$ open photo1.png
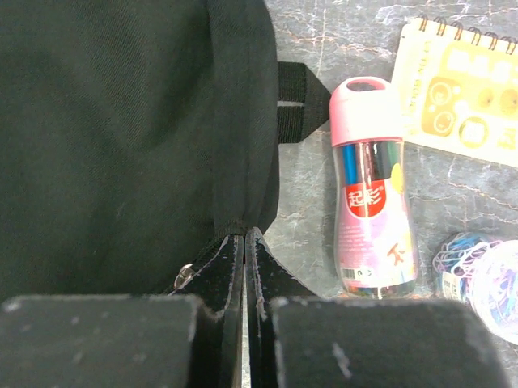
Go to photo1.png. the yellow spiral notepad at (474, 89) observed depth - 24 centimeters
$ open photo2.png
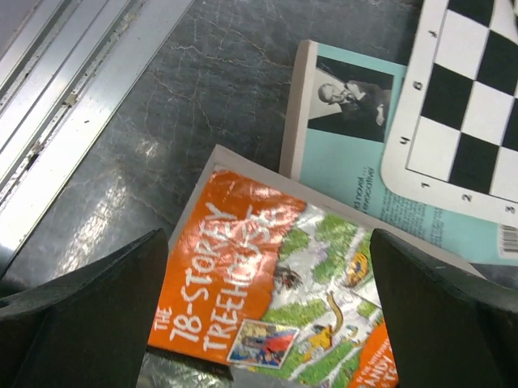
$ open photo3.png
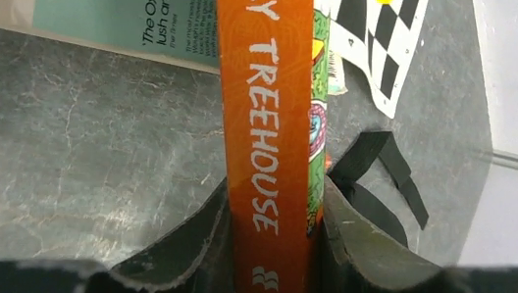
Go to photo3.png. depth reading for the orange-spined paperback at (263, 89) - 9 centimeters
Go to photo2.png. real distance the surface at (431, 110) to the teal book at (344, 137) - 7 centimeters
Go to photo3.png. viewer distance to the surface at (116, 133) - 20 centimeters
